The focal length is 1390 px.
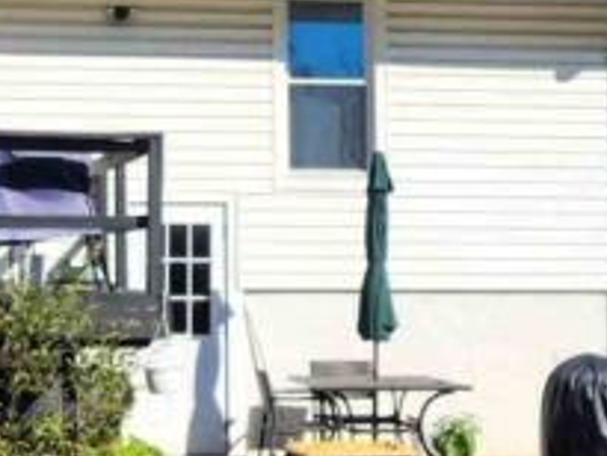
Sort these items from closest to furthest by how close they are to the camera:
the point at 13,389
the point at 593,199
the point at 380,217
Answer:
the point at 13,389, the point at 380,217, the point at 593,199

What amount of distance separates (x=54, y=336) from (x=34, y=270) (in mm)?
2047

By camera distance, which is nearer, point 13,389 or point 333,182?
point 13,389

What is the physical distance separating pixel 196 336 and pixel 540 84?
12.1 ft

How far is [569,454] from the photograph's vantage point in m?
10.1

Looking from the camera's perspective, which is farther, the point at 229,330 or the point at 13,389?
the point at 229,330

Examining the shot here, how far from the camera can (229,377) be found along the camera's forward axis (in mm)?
11584

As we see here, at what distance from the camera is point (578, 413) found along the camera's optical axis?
10023 mm

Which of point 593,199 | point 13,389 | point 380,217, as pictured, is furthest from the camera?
point 593,199

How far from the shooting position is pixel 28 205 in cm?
894

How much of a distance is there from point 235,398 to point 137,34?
10.2ft

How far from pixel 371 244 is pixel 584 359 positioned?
5.61 feet

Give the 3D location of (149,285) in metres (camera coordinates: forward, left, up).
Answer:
(8.45, 0.94, -0.35)

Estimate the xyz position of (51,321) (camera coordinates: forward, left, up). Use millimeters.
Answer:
(7627, 1386, -515)

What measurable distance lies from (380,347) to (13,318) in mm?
4699

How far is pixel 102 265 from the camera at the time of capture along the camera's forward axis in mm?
9584

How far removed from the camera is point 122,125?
11.3 m

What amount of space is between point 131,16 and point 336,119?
197 centimetres

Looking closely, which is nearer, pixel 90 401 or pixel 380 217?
pixel 90 401

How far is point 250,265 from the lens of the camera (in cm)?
1155

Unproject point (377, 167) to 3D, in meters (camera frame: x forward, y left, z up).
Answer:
(10.33, -0.54, 0.45)

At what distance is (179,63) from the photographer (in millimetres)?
11417

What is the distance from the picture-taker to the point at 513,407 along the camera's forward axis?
40.0 ft
